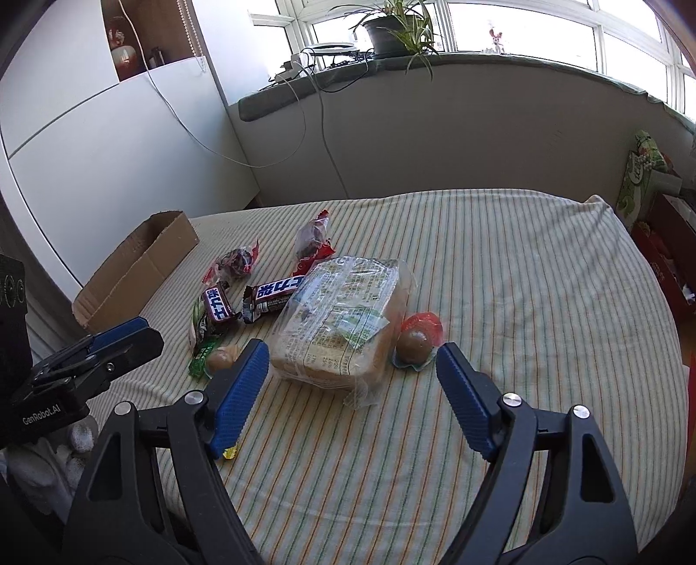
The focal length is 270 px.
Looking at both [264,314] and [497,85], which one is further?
[497,85]

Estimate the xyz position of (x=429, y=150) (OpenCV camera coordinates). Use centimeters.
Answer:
(19.8, -30.9, 59.3)

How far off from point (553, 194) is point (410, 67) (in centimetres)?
50.0

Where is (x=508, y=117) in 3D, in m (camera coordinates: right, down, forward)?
(0.376, -0.373, 0.472)

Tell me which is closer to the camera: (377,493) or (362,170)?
(377,493)

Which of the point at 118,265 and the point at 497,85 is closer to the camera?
the point at 118,265

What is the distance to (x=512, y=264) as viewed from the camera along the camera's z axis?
0.220 metres

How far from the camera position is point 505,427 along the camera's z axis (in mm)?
61

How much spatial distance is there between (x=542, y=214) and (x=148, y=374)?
1.610ft

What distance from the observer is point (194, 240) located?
0.406 meters

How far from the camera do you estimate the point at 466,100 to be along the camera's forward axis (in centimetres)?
48.0

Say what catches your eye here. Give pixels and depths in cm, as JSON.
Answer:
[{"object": "empty cardboard box", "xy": [139, 270], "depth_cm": 30.7}, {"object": "bread bag", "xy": [344, 313], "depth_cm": 18.1}, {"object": "red wrapper", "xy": [416, 343], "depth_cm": 17.8}]

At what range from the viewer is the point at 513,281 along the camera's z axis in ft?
0.675

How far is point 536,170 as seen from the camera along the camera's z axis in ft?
1.754

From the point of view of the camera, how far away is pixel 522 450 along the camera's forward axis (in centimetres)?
4.7

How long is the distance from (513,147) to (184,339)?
29.69 inches

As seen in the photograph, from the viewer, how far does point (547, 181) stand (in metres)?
0.544

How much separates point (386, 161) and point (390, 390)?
0.607 m
